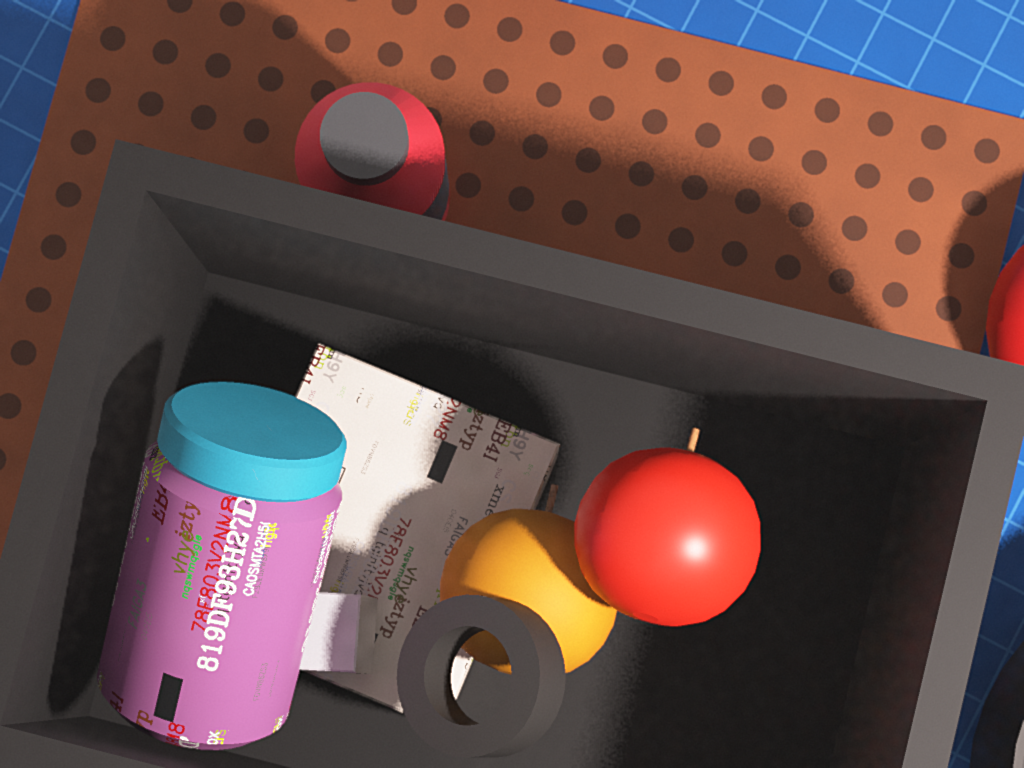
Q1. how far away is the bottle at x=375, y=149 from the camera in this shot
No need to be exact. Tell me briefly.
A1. About 863 mm from the camera.

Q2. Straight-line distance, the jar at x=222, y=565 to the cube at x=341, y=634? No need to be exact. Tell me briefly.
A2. It's about 80 mm.

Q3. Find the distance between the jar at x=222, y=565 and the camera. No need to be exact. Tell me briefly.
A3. Its depth is about 797 mm.

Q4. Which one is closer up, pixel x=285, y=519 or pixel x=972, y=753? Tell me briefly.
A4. Pixel x=285, y=519 is the nearer one.

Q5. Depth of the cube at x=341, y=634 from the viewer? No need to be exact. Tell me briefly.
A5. The depth is 865 mm.

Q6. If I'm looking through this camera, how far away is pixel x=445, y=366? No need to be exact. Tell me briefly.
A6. Depth: 966 mm.

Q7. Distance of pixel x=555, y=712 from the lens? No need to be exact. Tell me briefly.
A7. 825 mm, roughly.

